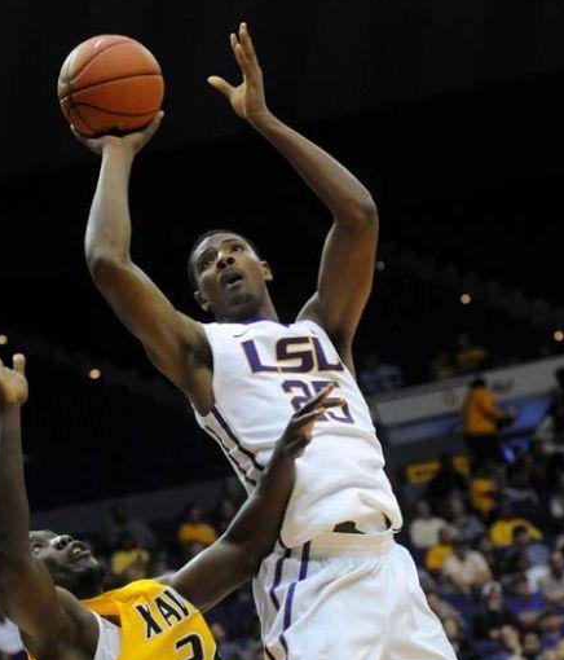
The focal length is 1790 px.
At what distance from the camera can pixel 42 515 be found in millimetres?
15793

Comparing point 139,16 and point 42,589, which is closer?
point 42,589

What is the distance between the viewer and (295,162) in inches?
191

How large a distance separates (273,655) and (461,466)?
41.0ft

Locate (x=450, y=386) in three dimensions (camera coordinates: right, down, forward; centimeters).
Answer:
(174, 58, 1852)

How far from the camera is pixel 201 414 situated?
4.70 meters

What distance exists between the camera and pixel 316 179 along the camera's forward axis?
4.84m

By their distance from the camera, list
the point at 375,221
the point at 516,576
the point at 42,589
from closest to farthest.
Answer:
the point at 42,589 < the point at 375,221 < the point at 516,576

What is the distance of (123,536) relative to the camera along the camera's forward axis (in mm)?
13622

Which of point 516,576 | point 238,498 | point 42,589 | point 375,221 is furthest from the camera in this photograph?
point 238,498

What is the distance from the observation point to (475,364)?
1987 cm

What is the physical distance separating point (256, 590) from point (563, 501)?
10.7 meters

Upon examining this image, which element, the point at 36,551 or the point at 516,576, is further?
the point at 516,576

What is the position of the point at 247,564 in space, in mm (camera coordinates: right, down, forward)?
(-87, 595, 4558)

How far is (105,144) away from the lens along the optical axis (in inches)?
179

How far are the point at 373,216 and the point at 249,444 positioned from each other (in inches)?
29.7

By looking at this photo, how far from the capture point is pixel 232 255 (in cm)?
482

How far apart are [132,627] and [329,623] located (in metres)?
0.48

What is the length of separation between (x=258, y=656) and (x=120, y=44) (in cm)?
758

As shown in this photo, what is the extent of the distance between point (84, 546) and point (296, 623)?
1.95 ft

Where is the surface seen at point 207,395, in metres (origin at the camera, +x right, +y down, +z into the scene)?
(-0.19, 0.17, 4.63)

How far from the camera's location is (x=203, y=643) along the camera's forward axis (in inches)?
174
